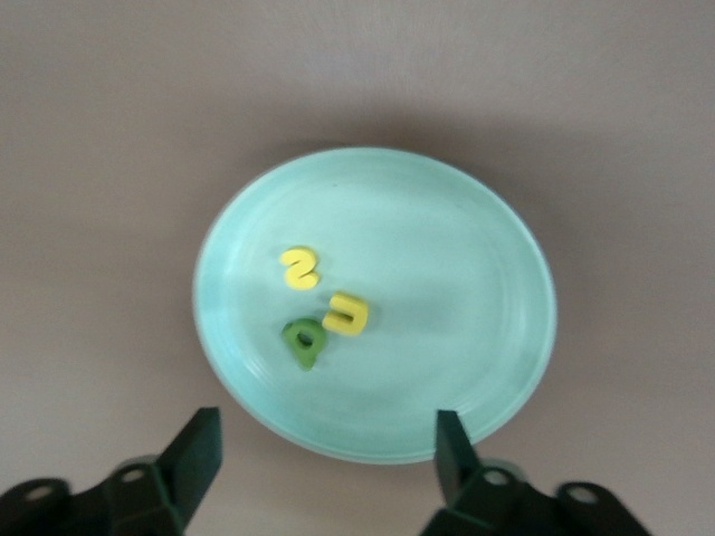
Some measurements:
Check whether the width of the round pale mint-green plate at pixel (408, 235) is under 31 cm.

Yes

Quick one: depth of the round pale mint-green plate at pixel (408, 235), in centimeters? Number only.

24.1

